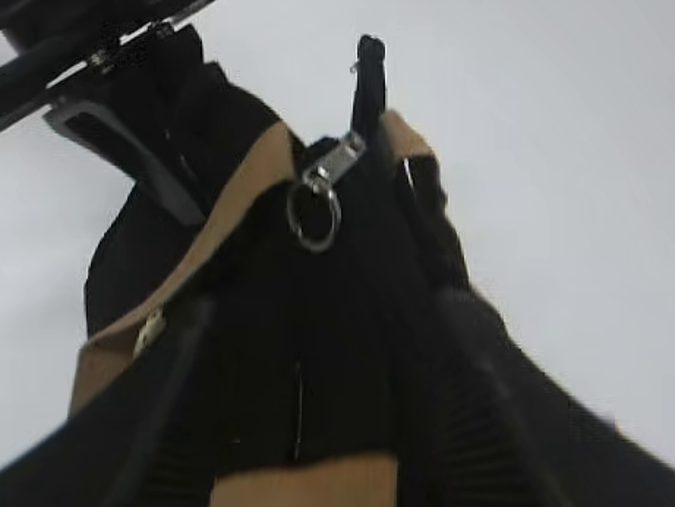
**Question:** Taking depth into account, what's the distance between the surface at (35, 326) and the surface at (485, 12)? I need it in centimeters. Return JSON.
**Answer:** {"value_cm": 43.6}

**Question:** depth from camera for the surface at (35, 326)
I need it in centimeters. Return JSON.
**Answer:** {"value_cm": 37.5}

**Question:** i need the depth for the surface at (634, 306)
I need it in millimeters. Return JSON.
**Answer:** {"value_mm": 450}

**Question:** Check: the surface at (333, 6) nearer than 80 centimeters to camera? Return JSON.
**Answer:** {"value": true}

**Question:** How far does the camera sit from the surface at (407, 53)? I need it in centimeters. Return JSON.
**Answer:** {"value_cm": 55.5}

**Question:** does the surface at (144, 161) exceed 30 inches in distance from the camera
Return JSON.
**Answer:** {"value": false}

